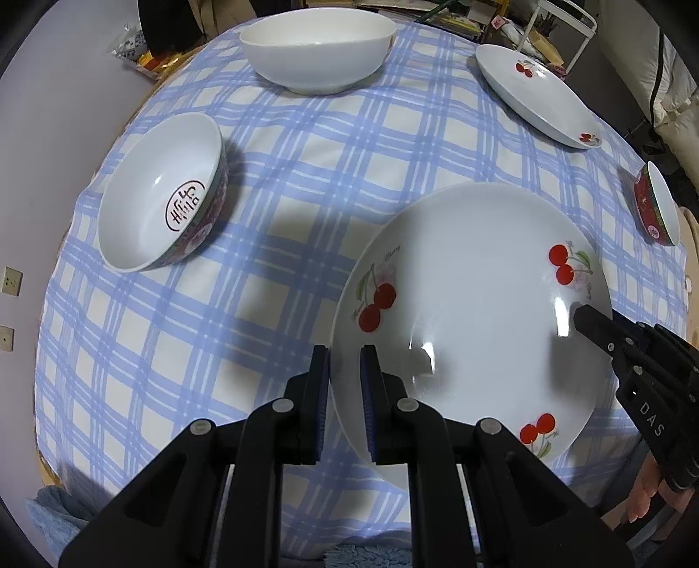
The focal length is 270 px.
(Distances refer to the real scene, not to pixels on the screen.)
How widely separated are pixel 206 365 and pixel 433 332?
5.58 inches

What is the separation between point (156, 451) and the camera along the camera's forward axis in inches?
5.26

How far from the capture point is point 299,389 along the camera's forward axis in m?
0.089

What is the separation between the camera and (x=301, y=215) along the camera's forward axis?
17.2 cm

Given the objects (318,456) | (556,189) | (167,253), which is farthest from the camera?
(556,189)

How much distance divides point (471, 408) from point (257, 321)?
0.145 meters

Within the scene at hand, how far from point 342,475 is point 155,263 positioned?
0.166 m

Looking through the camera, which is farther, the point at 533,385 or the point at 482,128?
the point at 482,128

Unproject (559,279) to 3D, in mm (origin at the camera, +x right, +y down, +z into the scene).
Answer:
(142, -3, 138)

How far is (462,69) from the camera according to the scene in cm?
20.9

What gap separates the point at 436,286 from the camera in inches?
5.83

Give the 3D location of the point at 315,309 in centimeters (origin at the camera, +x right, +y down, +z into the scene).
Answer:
(-1.8, 1.5, 16.2)

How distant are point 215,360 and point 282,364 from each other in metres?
0.045

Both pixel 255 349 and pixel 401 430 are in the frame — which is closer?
pixel 401 430

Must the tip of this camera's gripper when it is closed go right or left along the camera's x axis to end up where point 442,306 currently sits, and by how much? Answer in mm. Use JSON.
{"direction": "right", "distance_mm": 56}

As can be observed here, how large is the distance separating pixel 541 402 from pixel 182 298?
25.6 centimetres

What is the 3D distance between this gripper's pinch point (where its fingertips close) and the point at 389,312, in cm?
3.3

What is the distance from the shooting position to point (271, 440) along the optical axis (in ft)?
0.200

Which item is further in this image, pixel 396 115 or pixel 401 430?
pixel 396 115

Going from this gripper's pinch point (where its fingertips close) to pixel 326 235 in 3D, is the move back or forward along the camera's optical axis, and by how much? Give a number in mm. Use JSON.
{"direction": "forward", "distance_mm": 41}

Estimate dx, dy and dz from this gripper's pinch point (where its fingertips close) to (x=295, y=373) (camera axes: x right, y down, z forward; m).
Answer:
(-0.030, 0.019, 0.024)

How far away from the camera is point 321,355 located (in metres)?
0.109

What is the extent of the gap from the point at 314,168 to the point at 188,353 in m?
0.153

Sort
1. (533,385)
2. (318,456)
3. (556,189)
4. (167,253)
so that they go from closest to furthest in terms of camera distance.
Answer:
1. (318,456)
2. (167,253)
3. (533,385)
4. (556,189)

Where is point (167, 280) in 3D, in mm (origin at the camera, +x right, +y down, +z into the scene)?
(-126, -3, 162)

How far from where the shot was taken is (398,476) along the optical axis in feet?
0.378

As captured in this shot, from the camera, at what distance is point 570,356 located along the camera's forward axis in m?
0.136
